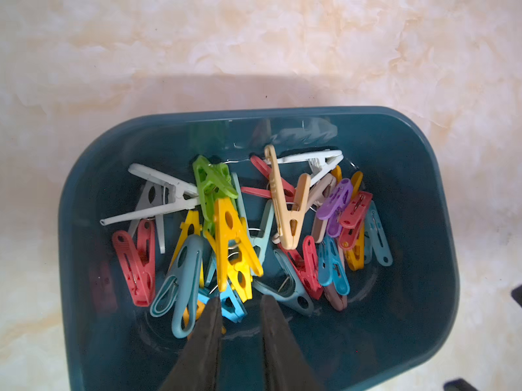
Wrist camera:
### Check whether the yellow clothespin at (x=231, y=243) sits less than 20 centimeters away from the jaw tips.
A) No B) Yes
B

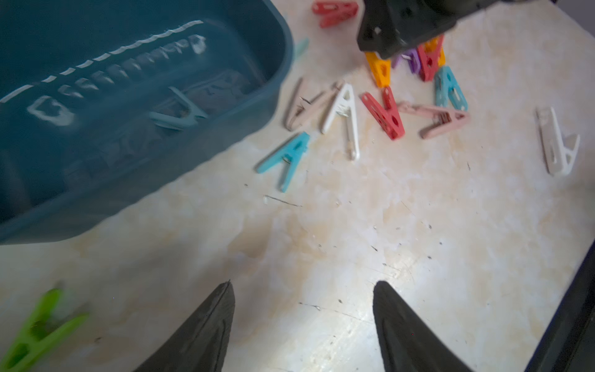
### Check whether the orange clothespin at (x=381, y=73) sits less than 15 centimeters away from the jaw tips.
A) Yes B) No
B

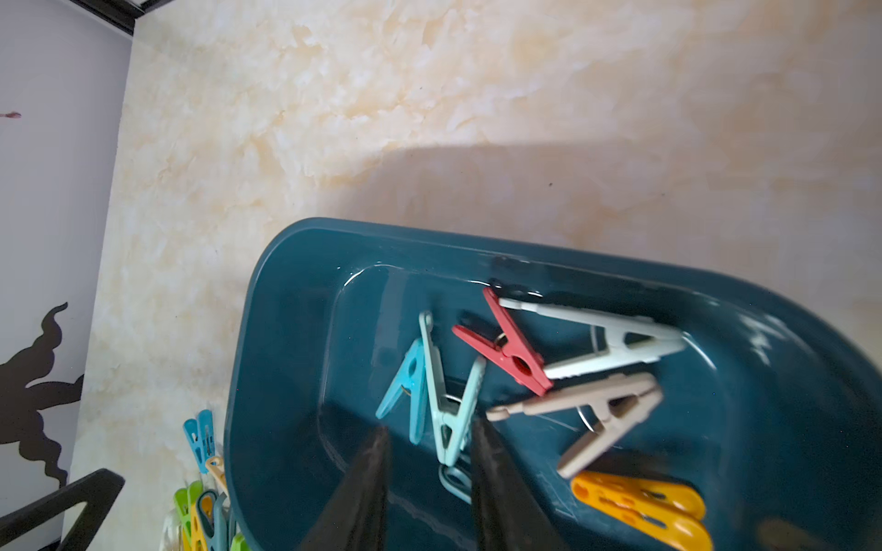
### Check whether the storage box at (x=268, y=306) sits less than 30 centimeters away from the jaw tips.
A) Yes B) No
A

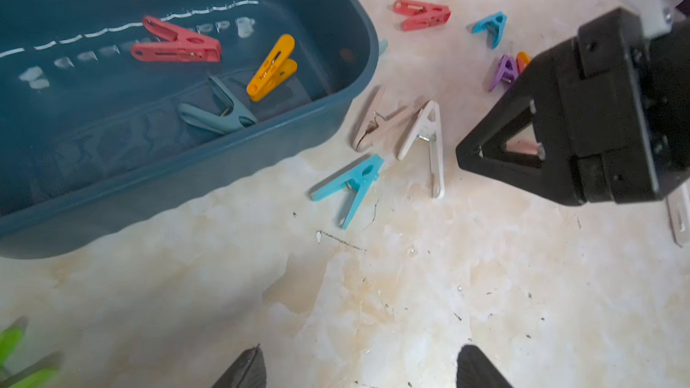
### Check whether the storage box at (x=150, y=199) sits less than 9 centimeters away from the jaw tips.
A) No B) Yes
A

